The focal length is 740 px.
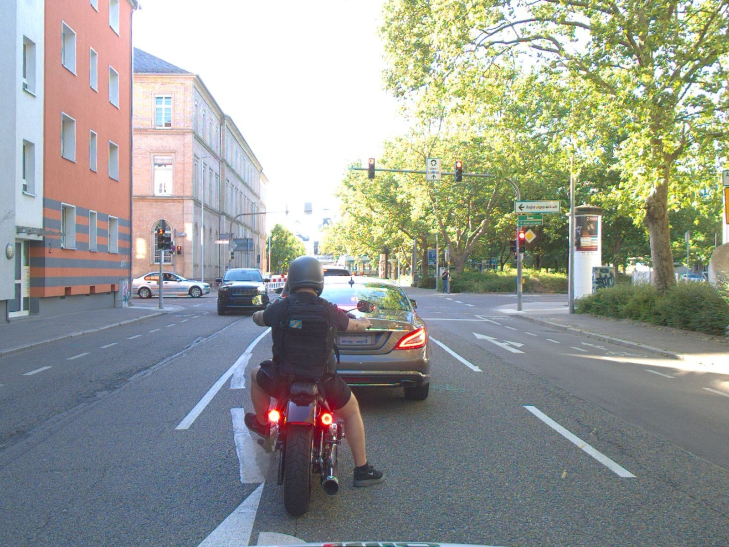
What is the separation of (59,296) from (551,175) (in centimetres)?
3715

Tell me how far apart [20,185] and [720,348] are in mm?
17715

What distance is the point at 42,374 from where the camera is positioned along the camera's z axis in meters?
11.1

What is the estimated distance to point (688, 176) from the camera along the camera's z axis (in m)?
24.7

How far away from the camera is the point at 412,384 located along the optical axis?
8147 mm

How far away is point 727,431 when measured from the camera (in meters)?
7.51

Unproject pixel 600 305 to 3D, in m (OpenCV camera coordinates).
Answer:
(7.84, 1.02, 24.74)

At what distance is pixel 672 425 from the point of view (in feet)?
25.4

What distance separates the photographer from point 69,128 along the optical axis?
2411 cm

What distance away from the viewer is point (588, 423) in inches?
307

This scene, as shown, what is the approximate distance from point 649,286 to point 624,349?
671cm

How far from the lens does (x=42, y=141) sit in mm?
21415

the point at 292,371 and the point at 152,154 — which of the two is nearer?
the point at 292,371

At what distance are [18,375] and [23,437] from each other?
454cm

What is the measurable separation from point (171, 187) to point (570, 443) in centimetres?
4446

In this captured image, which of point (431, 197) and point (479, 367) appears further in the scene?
point (431, 197)

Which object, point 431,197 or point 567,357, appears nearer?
point 567,357

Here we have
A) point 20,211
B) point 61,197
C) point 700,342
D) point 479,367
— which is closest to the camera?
point 479,367

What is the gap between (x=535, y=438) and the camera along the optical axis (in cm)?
699

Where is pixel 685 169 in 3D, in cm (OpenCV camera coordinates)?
(972, -299, 2255)

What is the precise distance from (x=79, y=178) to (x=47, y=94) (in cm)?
346

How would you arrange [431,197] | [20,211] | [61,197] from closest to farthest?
[20,211]
[61,197]
[431,197]

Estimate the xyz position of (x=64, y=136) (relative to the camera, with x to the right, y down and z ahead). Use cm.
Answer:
(-997, -435, 2411)
